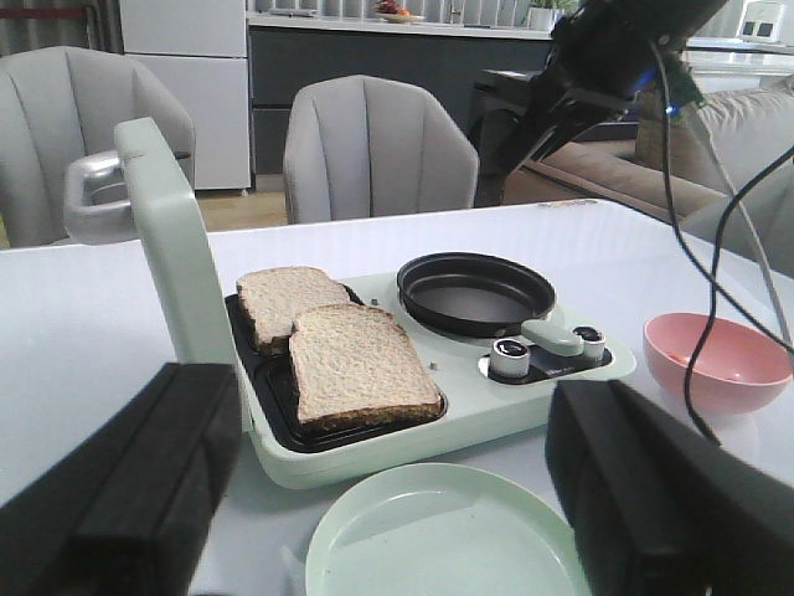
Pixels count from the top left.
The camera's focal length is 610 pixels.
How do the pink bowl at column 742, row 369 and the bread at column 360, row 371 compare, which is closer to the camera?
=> the bread
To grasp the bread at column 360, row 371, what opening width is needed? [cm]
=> 10.3 cm
